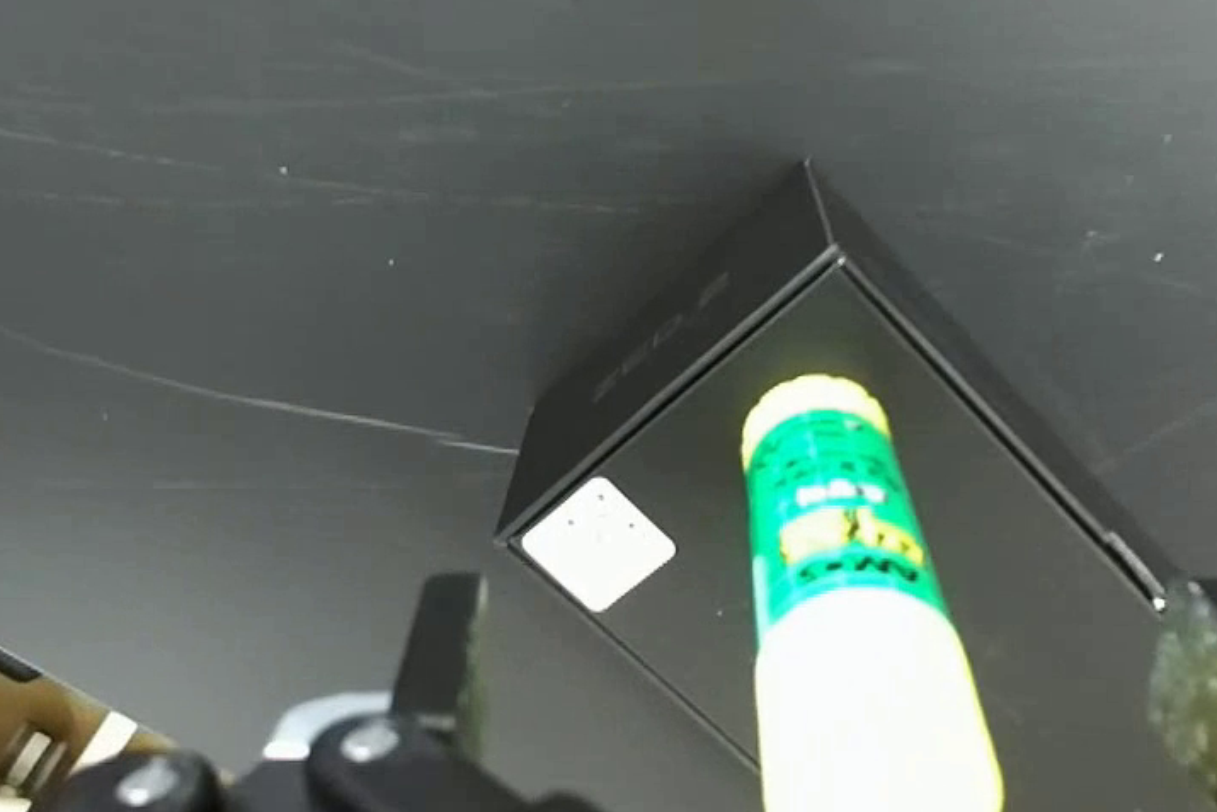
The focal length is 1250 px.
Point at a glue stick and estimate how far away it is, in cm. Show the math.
Pixel: (872, 736)
Edge pixels: (755, 660), (945, 606)
Span in the image = sqrt((945 - 755)^2 + (660 - 606)^2) = 198 px
Real span ≈ 3.1 cm
Depth = focal length * real span / span in the image = 1250 * 3.1 / 198 = 19.6 cm
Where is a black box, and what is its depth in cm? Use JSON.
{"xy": [797, 302], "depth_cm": 24.9}
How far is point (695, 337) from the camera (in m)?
0.272
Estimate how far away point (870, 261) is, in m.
0.268
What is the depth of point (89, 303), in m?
0.344
